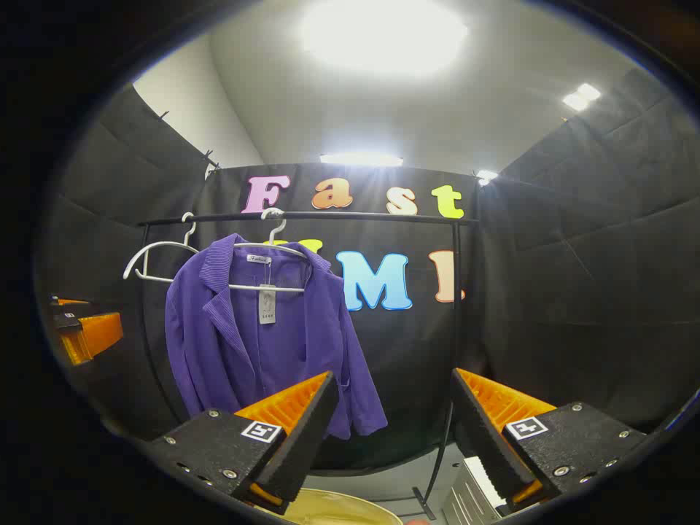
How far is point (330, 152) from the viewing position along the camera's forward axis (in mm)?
2781

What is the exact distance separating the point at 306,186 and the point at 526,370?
4.925ft

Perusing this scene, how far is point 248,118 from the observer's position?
6.610ft

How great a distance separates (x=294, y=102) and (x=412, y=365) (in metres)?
2.720

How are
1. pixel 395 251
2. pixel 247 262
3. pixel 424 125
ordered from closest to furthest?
1. pixel 247 262
2. pixel 395 251
3. pixel 424 125

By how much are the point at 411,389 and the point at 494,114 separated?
2.810 m

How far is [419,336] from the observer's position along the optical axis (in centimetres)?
94.5

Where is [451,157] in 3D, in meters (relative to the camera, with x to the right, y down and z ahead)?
(1.266, -1.599, 2.566)

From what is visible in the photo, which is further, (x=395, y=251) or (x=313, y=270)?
(x=395, y=251)

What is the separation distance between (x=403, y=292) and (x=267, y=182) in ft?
3.471

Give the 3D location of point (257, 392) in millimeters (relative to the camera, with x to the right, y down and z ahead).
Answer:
(-204, 294, 382)

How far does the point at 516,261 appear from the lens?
2.738 feet

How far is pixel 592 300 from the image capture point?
16.32 inches

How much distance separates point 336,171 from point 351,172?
0.292ft

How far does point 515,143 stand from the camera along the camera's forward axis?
1.940 metres

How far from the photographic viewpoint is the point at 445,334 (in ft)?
3.107

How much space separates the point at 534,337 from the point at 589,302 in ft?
0.924

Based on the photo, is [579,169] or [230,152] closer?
[579,169]

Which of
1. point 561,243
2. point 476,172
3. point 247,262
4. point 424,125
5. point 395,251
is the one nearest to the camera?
point 247,262

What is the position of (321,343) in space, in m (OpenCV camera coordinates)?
(-0.066, 0.197, 0.477)

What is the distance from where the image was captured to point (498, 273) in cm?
94.6

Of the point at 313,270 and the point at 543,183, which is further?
the point at 543,183

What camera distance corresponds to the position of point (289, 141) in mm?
2515
